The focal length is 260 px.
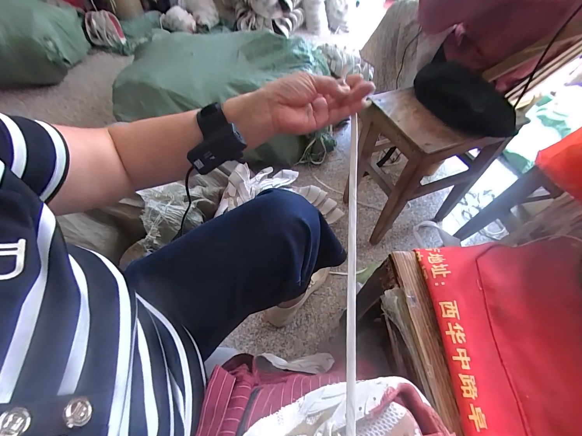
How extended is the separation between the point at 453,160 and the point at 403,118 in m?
0.614

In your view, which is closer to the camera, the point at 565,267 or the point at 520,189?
the point at 565,267

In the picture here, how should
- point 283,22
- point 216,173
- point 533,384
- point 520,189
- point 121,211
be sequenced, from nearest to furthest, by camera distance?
point 533,384, point 520,189, point 121,211, point 216,173, point 283,22

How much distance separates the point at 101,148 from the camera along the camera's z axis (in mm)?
311

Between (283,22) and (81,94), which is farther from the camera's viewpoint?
(283,22)

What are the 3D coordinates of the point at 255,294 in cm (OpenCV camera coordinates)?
(-5.9, 12.5, 43.3)

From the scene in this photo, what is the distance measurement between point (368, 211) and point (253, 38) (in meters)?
0.815

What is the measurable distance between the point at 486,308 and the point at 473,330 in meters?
0.041

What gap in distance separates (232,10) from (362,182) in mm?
1698

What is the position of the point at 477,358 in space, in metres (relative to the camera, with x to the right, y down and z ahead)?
(0.209, 0.157, 0.296)

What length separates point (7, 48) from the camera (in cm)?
116.5

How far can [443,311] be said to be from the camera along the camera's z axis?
32.0cm

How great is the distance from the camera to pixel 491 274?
35.0 cm

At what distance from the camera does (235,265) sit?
41.5 cm

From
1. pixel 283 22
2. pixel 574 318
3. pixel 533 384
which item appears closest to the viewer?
pixel 533 384

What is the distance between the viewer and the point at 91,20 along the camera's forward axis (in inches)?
61.07

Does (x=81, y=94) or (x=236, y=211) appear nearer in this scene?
(x=236, y=211)

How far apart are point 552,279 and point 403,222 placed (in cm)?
63.8

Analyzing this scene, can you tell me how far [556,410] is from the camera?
277mm

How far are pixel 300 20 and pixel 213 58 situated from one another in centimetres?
96.5

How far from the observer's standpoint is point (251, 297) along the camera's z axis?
435 mm

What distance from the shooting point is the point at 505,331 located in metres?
0.317

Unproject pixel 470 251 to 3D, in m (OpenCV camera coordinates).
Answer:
(0.254, 0.047, 0.373)
